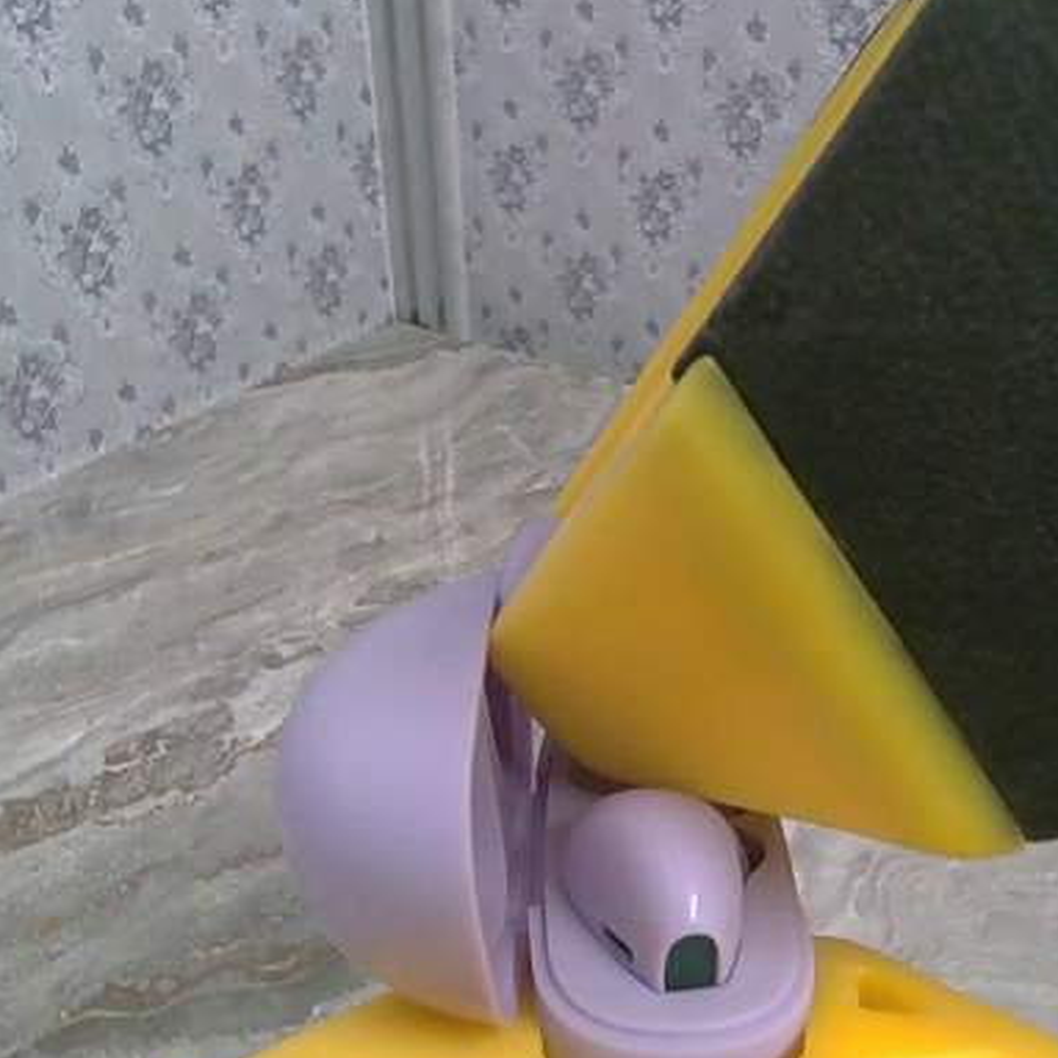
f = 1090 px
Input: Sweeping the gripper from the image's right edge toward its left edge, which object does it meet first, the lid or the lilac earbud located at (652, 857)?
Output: the lilac earbud
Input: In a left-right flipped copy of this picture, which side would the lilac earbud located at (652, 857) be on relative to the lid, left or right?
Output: left
